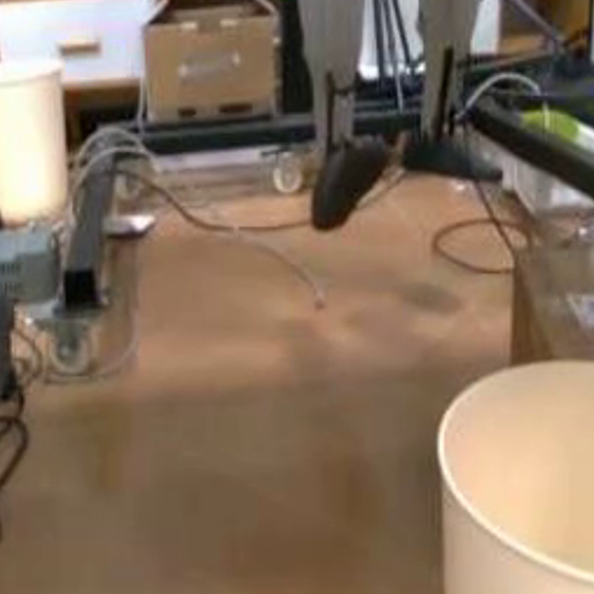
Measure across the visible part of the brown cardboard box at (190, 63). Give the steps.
Actual span ≈ 34.8 cm
Edges: (145, 66), (274, 58)
Span in pixels = √((274 - 145)² + (66 - 58)²) = 129 px
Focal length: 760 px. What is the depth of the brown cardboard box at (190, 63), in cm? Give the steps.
Distance = focal length · actual span / span in pixels = 760 · 34.8 / 129 = 205.0 cm
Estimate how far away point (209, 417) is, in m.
1.121
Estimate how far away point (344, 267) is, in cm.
153.5
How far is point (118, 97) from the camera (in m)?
2.312
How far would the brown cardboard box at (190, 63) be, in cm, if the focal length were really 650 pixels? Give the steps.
Distance = focal length · actual span / span in pixels = 650 · 34.8 / 129 = 175.3 cm
